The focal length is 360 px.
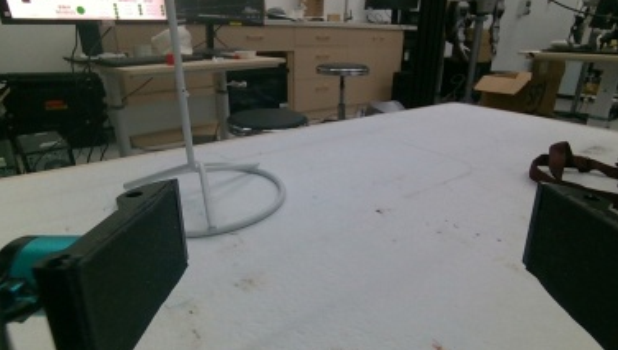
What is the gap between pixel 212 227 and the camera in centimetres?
25.9

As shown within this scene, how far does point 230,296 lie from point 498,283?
0.510 ft

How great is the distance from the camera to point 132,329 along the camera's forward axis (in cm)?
7.1

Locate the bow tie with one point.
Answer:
(602, 171)

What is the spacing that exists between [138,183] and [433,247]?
0.867 feet

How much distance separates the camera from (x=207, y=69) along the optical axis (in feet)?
4.856

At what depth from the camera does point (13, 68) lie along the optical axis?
2.289 metres

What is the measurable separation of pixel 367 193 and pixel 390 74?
3386 millimetres

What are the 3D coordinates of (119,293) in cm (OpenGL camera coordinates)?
(-3.5, -2.2, -6.7)

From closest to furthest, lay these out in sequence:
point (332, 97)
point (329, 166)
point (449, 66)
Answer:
point (329, 166) → point (332, 97) → point (449, 66)

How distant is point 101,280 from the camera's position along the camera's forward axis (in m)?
0.062

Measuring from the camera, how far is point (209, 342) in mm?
168

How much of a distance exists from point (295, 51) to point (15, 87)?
180.8 cm

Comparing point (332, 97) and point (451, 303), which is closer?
point (451, 303)

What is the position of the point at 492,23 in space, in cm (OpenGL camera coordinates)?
(171.9, 141.9, -327.9)

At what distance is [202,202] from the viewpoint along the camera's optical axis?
11.91 inches

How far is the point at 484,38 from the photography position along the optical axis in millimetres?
3374

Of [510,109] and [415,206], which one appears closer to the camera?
[415,206]
